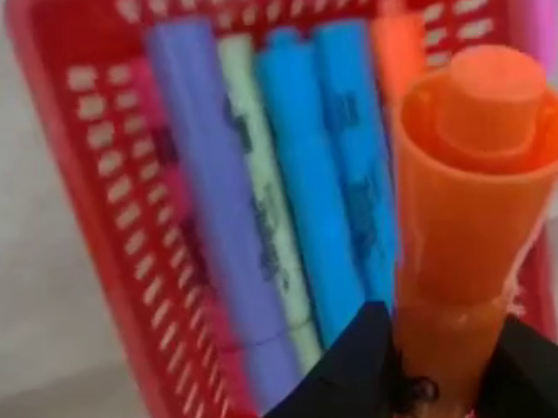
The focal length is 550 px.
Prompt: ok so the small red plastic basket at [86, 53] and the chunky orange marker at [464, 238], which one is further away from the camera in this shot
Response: The small red plastic basket is the farther one.

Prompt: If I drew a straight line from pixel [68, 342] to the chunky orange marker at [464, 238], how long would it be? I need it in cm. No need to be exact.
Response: About 19 centimetres, straight-line.

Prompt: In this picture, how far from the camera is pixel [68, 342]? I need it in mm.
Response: It's roughly 210 millimetres from the lens.

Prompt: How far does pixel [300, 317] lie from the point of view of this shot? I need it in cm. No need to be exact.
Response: I'd estimate 18 centimetres.

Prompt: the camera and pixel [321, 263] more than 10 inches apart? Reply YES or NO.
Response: NO.

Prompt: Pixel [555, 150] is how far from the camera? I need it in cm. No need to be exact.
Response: Roughly 5 centimetres from the viewpoint.

